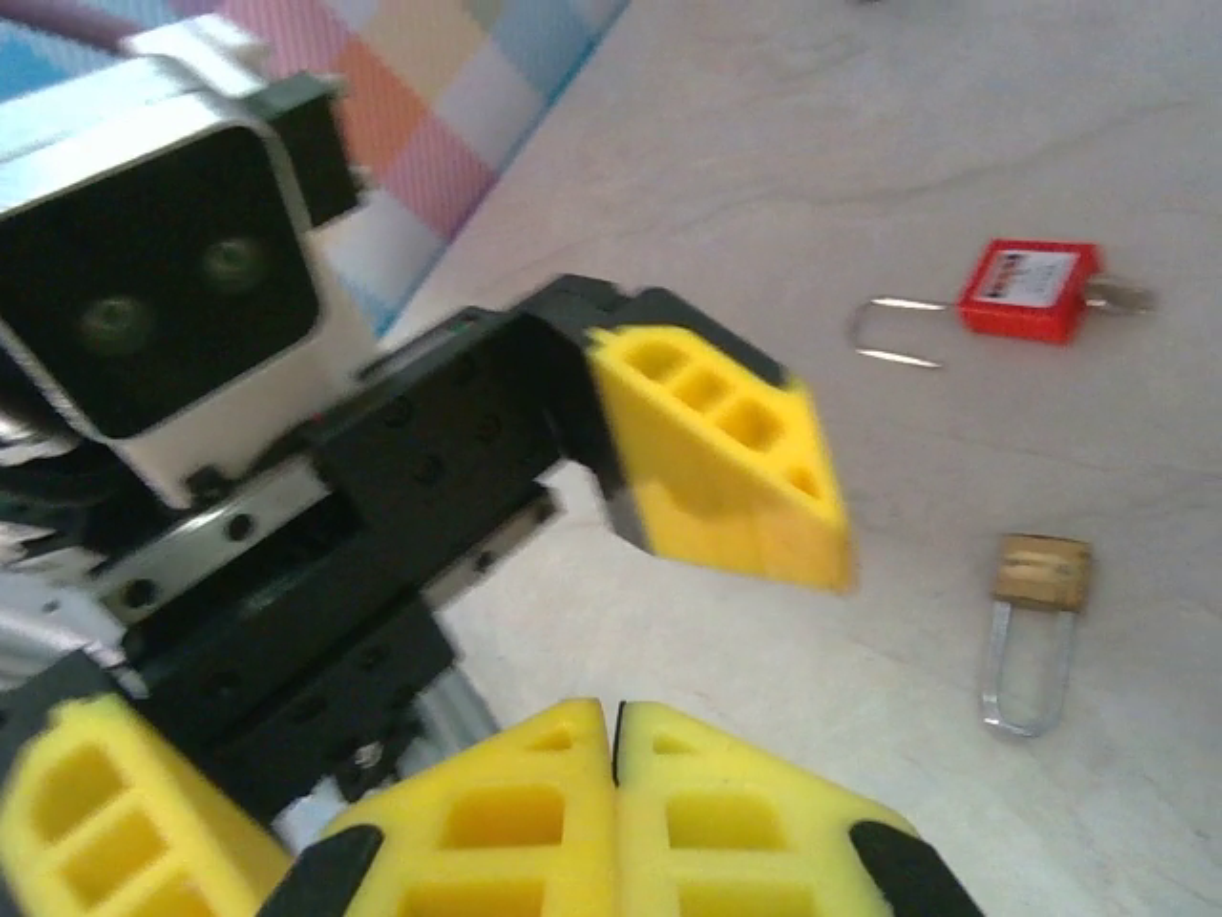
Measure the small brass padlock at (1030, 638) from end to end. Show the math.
True span ≈ 7.2 cm
Endpoints: (1012, 732), (1051, 537)
Span in the image = √((1051 - 1012)² + (732 - 537)²) = 199 px
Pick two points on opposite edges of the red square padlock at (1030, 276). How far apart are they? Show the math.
True span ≈ 4.1 cm
Endpoints: (1022, 336), (1036, 242)
Span in the image = √((1036 - 1022)² + (336 - 242)²) = 95 px
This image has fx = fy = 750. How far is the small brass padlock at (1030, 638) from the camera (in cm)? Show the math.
Distance = focal length × true span / span in the image = 750 × 7.2 / 199 = 27.1 cm
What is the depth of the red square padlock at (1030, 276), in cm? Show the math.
Distance = focal length × true span / span in the image = 750 × 4.1 / 95 = 32.4 cm
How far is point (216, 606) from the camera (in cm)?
14.4
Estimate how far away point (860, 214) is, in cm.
41.8
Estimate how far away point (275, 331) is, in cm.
12.3
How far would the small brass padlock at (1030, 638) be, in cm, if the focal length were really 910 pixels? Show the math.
Distance = focal length × true span / span in the image = 910 × 7.2 / 199 = 32.9 cm
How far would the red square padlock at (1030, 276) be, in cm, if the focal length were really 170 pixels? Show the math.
Distance = focal length × true span / span in the image = 170 × 4.1 / 95 = 7.3 cm
